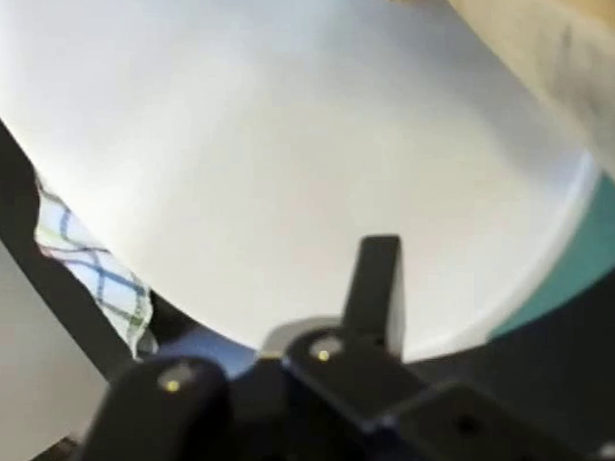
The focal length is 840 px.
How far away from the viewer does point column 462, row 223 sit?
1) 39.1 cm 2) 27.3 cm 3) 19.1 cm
2) 27.3 cm
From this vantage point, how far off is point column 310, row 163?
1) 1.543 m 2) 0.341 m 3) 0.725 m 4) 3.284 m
2) 0.341 m
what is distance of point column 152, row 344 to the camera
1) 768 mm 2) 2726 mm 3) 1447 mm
1) 768 mm
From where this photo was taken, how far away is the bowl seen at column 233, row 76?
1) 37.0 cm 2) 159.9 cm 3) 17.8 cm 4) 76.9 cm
1) 37.0 cm
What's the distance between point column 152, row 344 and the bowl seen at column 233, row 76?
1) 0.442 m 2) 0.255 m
1) 0.442 m
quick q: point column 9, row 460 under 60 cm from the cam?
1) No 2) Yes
1) No
